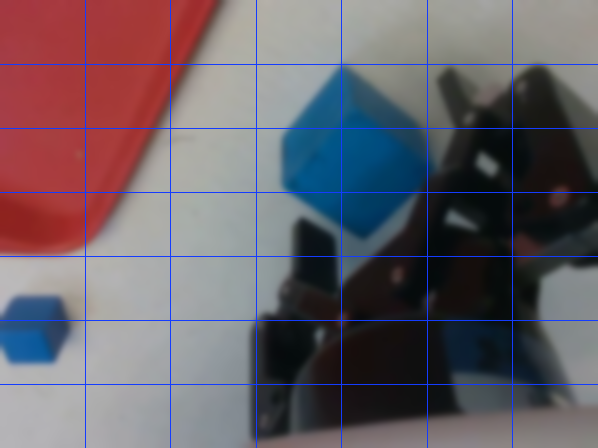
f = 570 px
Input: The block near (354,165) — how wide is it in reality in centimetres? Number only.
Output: 6.6
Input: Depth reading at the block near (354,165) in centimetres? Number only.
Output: 23.9
